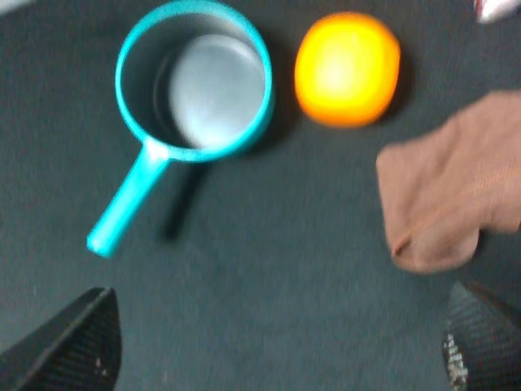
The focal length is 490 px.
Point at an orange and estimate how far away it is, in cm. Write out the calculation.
Location: (348, 57)
Edges: (295, 69), (398, 69)
Size in pixels = 398 - 295 = 103 px
Physical size ≈ 7.5 cm
Depth = focal length * physical size / size in pixels = 490 * 7.5 / 103 = 35.7 cm
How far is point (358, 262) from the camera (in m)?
0.39
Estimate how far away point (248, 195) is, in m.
0.40
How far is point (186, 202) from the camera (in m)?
0.41
